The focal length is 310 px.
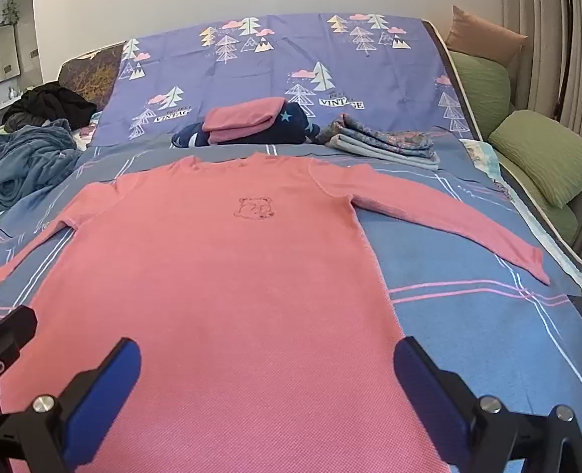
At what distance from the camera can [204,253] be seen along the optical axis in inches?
12.26

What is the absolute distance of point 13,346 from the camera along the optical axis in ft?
0.276

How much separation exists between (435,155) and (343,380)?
1.702 ft

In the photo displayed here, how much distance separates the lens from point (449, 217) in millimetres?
394

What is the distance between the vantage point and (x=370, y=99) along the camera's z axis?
3.329ft

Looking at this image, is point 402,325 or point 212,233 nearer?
point 402,325

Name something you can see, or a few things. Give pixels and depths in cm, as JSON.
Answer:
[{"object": "pink long-sleeved shirt", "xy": [236, 303], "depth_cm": 25.7}]

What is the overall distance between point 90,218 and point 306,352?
0.357 metres

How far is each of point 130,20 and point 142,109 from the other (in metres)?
0.694

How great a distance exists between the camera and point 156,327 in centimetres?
23.0

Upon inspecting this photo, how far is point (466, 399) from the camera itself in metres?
0.071

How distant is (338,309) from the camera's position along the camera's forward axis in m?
0.252

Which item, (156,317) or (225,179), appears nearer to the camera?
(156,317)

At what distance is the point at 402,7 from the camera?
1138 millimetres

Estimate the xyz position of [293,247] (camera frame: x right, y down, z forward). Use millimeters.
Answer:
(3, 11, 323)

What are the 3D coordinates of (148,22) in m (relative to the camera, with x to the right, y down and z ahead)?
(-0.704, -1.128, 1.183)

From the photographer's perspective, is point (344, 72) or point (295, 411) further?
point (344, 72)

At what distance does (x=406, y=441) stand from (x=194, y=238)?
11.34 inches
